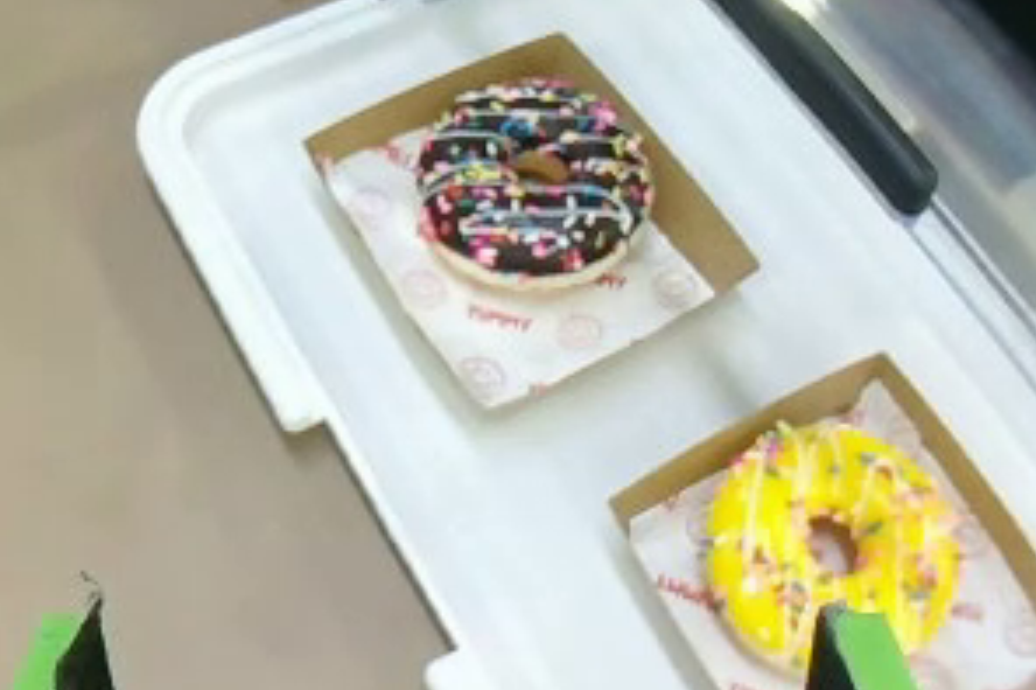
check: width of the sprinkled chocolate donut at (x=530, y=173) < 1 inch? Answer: no
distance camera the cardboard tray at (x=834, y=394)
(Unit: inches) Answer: 18.1 inches
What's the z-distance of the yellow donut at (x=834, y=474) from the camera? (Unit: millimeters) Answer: 430 millimeters
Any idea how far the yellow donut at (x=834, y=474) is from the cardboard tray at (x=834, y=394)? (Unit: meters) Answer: 0.041 meters
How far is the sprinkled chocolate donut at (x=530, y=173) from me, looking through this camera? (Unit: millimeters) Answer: 492 millimeters
